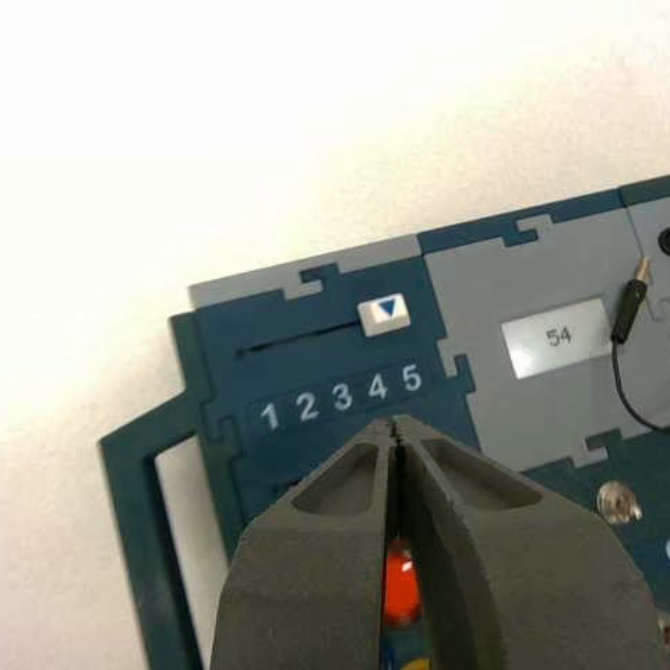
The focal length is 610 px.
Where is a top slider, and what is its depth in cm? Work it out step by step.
Position in the image: (384, 314)
Endpoints: (360, 321), (406, 308)
Size in pixels = √((406 − 360)² + (321 − 308)²) = 48 px
Actual size ≈ 1.9 cm
Depth = focal length × actual size ÷ size in pixels = 610 × 1.9 ÷ 48 = 24.1 cm
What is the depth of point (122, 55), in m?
0.349
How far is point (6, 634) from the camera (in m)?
0.295
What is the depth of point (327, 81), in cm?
36.2
